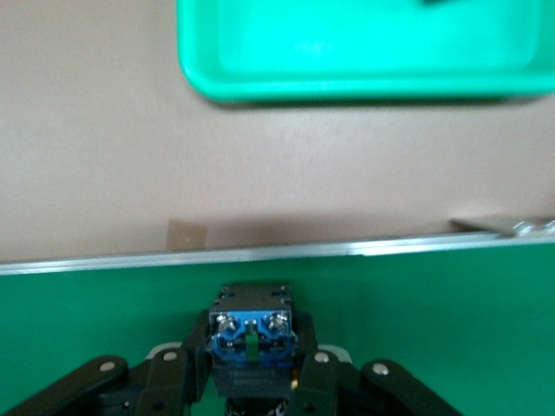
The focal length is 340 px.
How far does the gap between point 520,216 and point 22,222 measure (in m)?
0.37

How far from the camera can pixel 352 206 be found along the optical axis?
0.785ft

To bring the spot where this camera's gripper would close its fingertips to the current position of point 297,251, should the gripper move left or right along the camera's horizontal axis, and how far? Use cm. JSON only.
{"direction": "right", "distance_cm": 2.0}

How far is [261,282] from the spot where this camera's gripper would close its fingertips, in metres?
0.02

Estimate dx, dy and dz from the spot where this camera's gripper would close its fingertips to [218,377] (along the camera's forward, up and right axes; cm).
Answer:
(-2.8, -0.9, -1.4)

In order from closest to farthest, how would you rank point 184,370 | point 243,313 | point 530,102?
point 184,370 → point 243,313 → point 530,102

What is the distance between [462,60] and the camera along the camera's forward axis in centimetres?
22.4

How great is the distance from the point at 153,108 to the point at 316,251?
16.0 cm

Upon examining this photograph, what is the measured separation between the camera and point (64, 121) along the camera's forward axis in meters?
0.25

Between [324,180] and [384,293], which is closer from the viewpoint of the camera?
[384,293]

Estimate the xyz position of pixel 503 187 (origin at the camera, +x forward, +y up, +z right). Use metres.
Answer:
(0.231, 0.015, 0.156)

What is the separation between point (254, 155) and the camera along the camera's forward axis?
240 millimetres

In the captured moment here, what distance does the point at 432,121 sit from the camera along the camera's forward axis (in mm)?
230

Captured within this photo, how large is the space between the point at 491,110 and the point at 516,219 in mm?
78

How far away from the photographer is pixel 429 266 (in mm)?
170

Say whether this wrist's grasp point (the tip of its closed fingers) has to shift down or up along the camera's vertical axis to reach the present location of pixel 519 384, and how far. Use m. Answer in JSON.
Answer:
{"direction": "down", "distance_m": 0.032}

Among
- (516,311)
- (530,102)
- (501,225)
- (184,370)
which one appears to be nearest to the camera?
(184,370)

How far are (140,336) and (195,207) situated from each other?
9.6 cm

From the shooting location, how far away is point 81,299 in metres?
0.18

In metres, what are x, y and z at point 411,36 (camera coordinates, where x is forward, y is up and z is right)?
(0.224, 0.116, 0.089)

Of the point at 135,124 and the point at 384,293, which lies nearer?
the point at 384,293

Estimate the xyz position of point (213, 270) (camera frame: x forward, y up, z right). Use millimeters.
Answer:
(177, -32, -35)

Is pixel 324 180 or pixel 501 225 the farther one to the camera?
pixel 324 180

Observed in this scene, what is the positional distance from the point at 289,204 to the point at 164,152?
98mm

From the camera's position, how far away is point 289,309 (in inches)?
5.45

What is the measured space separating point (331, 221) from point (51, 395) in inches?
7.24

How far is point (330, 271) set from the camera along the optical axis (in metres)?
0.17
